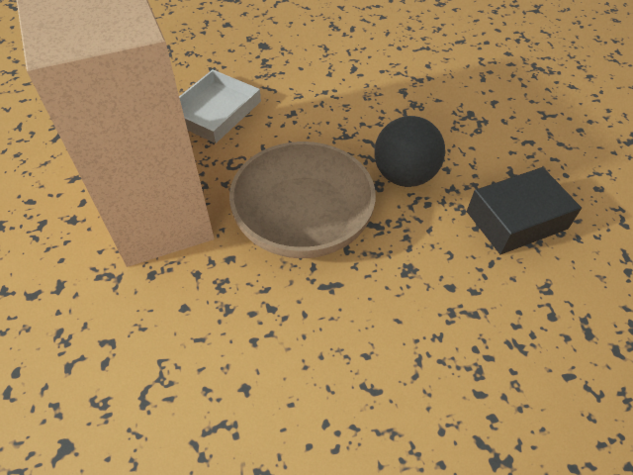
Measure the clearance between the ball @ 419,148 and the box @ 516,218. about 33 millimetres
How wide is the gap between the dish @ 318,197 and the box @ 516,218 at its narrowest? about 76 millimetres
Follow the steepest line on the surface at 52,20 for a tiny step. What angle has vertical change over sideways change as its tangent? about 0 deg
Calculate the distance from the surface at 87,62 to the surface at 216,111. about 235 millimetres
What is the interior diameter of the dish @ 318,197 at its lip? about 104 millimetres
